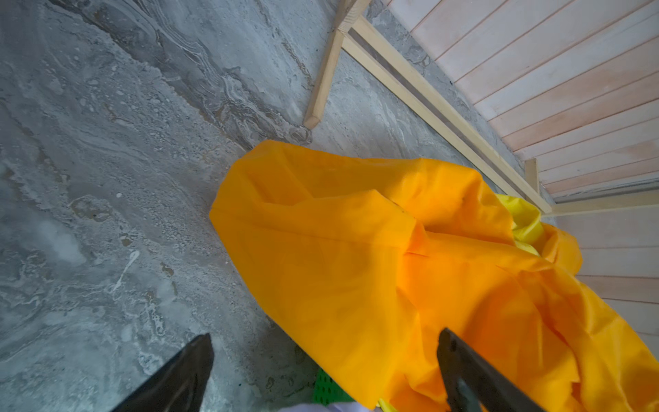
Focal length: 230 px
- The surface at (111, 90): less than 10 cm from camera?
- Nope
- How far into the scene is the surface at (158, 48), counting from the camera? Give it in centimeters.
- Maybe 19.6 cm.
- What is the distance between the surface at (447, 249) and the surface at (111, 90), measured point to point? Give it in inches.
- Around 11.3 in, point to point.
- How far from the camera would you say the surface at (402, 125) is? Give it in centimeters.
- Maybe 35.0 cm.
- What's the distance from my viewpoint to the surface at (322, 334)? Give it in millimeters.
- The camera is 133 mm from the surface at (322, 334).
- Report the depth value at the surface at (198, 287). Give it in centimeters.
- I'd estimate 18.6 cm.
